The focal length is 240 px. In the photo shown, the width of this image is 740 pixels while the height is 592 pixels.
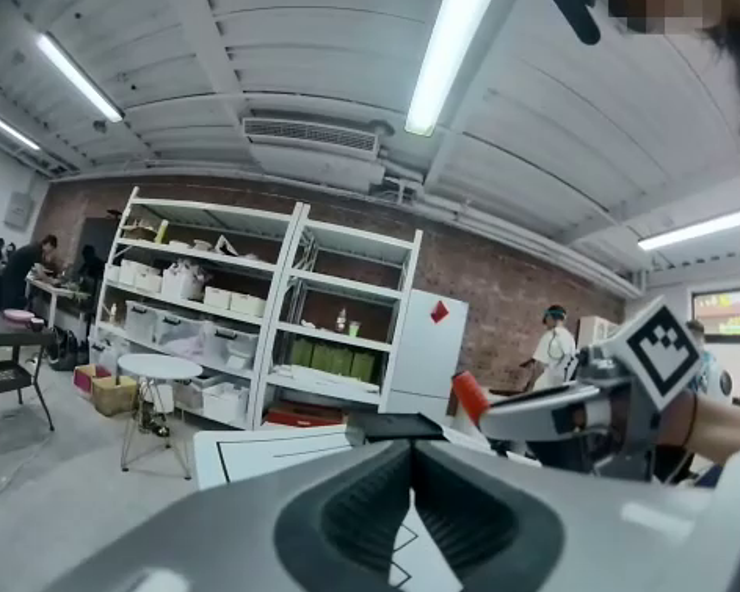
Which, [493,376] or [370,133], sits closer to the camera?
[370,133]

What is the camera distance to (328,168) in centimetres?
231.4

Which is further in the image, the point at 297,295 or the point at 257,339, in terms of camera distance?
the point at 297,295

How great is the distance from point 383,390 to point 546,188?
2599mm

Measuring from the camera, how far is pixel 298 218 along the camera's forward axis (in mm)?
1966

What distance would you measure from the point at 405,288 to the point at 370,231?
3.539 ft

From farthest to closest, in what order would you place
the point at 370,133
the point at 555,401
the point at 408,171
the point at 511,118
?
the point at 408,171
the point at 370,133
the point at 511,118
the point at 555,401

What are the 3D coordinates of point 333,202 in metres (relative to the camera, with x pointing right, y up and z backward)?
(-0.438, 1.083, -2.713)

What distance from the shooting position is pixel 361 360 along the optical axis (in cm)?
202.5

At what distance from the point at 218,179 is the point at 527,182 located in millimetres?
3598

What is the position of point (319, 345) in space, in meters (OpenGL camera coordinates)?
(-0.458, -0.432, -2.069)

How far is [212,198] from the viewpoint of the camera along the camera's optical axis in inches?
105.95

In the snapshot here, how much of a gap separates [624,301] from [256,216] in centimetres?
544.8

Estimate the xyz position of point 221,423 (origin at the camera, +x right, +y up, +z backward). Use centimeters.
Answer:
(-146.4, -116.9, -193.2)

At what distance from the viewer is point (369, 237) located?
1.962 metres

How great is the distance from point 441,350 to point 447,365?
14.9cm

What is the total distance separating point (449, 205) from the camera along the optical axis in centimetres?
231.0

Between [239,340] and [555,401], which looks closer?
[555,401]

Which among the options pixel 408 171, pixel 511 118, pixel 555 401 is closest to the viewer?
pixel 555 401

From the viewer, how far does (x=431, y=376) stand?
6.026 ft

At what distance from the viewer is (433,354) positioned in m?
1.863

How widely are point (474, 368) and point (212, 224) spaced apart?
343.5 cm

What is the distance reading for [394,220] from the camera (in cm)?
270.4
